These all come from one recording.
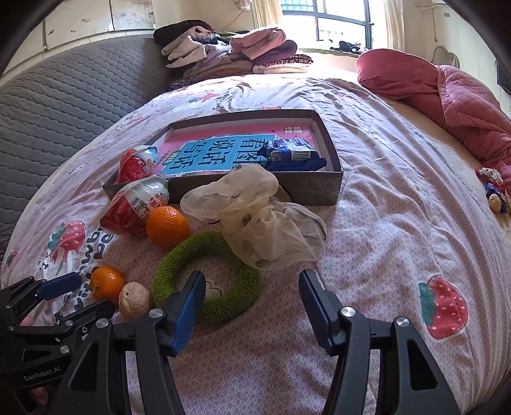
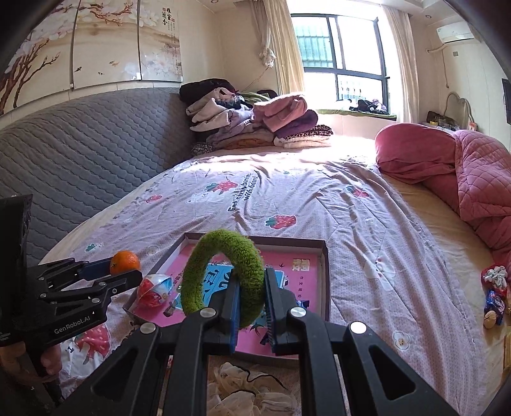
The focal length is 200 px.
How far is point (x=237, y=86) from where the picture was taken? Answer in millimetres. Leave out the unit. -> 2259
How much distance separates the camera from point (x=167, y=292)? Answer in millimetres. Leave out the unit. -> 280
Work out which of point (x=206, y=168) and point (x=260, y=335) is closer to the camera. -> point (x=260, y=335)
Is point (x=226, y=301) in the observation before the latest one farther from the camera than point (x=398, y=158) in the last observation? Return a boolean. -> False
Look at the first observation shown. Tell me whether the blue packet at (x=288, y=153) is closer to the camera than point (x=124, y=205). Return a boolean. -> False
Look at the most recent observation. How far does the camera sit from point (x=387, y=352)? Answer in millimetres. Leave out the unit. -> 45
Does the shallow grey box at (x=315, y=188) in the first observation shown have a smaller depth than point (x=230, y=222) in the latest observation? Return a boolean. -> True
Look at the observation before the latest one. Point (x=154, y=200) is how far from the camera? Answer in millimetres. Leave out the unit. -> 160
